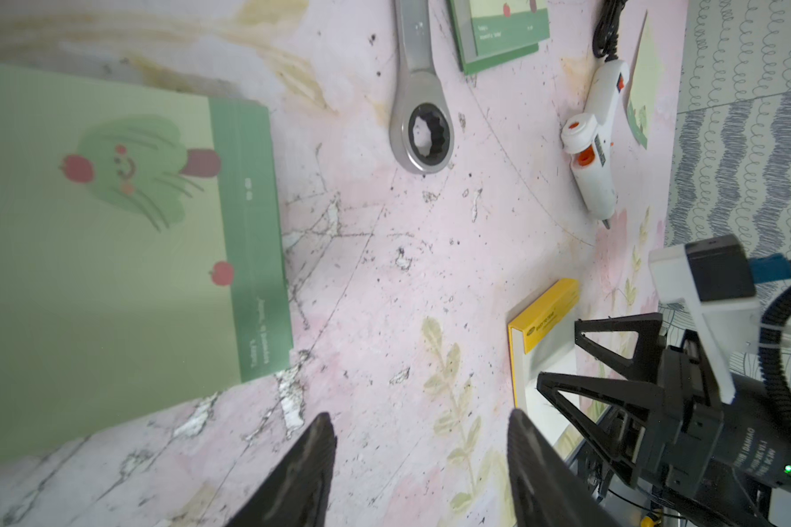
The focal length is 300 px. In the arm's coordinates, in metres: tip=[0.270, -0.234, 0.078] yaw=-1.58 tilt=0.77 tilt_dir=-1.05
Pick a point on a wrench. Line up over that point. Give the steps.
Wrench: at (419, 98)
Going straight down, the gripper lands at: (333, 359)
Offset right in the image ≈ 0.040 m
Offset up in the image ≈ 0.117 m
Image right, in the arm's axes = (cos(yaw), sin(yaw)) = (cos(-1.58), sin(-1.58)) = (-0.009, -1.000)
Image up, in the arm's axes = (-sin(yaw), cos(yaw)) = (1.000, -0.009)
Move = offset right · image right + offset up · image up = 0.040 · (-0.009, -1.000) + 0.117 · (1.000, -0.009) = (0.117, -0.041) m
New position = tip + move = (0.270, -0.234) + (0.117, -0.041) = (0.387, -0.275) m
Distance to move = √(0.117² + (-0.041)²) = 0.124 m
Lined up before moving (within 0.02 m)? 0.124 ≥ 0.02, so no
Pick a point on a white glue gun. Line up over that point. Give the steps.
White glue gun: at (585, 136)
Going straight down, the gripper lands at: (333, 359)
Offset right in the image ≈ 0.207 m
Offset up in the image ≈ 0.128 m
Image right, in the arm's axes = (cos(yaw), sin(yaw)) = (cos(-1.58), sin(-1.58)) = (-0.009, -1.000)
Image up, in the arm's axes = (-sin(yaw), cos(yaw)) = (1.000, -0.009)
Move = offset right · image right + offset up · image up = 0.207 · (-0.009, -1.000) + 0.128 · (1.000, -0.009) = (0.126, -0.208) m
New position = tip + move = (0.270, -0.234) + (0.126, -0.208) = (0.396, -0.442) m
Distance to move = √(0.126² + (-0.208)²) = 0.243 m
Lined up before moving (within 0.02 m)? 0.243 ≥ 0.02, so no
